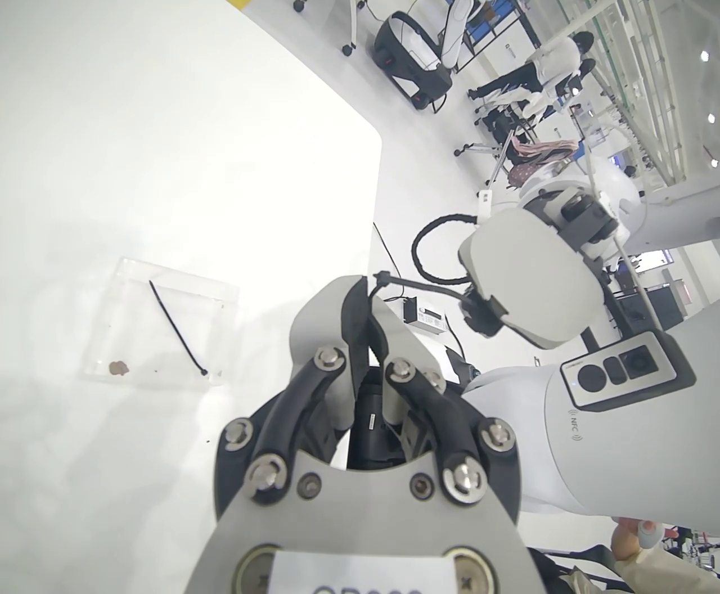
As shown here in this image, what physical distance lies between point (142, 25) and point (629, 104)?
6.335 meters

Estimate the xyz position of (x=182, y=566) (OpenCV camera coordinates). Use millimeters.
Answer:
(-146, 212, 192)

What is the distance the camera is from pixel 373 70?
209.4 centimetres

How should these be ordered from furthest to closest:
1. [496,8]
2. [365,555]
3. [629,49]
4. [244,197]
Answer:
[629,49] > [496,8] > [244,197] > [365,555]

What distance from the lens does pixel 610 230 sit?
0.372 feet

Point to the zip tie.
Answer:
(418, 288)

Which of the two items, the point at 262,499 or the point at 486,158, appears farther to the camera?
the point at 486,158

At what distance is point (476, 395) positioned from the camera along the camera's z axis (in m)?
0.494

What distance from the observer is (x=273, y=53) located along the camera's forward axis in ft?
1.455

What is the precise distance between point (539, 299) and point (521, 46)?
557.0cm

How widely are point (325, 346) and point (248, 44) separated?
0.565m

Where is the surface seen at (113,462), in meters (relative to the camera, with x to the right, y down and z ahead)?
(-0.193, 0.125, 0.189)

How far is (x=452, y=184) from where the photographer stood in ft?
7.948

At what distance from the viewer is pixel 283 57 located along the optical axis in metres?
0.459

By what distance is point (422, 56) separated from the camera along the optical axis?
2000 mm

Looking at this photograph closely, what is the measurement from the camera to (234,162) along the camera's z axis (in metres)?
0.337

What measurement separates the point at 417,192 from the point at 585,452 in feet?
6.438

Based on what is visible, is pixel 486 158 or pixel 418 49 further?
pixel 486 158
